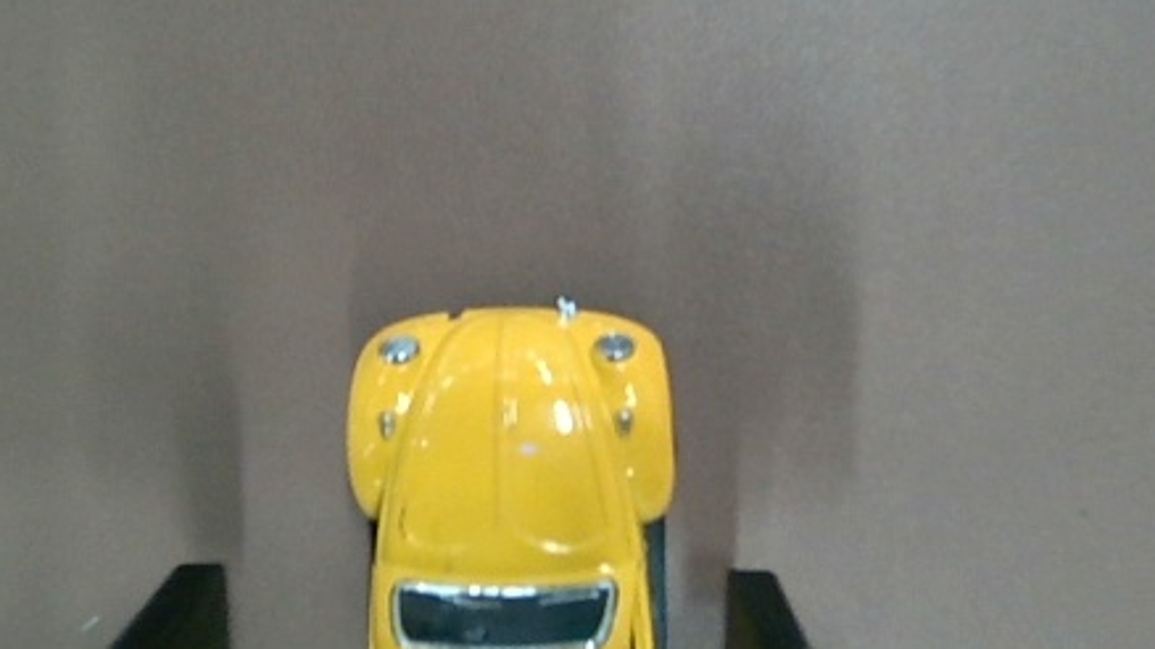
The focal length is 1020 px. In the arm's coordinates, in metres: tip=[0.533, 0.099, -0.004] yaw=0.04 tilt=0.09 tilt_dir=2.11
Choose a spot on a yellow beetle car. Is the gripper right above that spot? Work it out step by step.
Yellow beetle car: pixel (507, 571)
Where the gripper would land: (485, 605)
Gap right in the picture ~ 0.007 m
Gap up in the picture ~ 0.019 m
Picture right, in the arm's axes = (cos(yaw), sin(yaw)) = (cos(0.04), sin(0.04)) = (0.999, 0.040)
Picture up, in the arm's axes = (-sin(yaw), cos(yaw)) = (-0.040, 0.999)
Move = gap right * picture right + gap up * picture up = 0.007 * (0.999, 0.040) + 0.019 * (-0.040, 0.999) = (0.006, 0.019) m
Target = tip + move = (0.533, 0.099) + (0.006, 0.019) = (0.539, 0.118) m
Length of the move = sqrt(0.006**2 + 0.019**2) = 0.01992 m
Lined up (within 0.02 m)? 0.01992 < 0.02, so yes
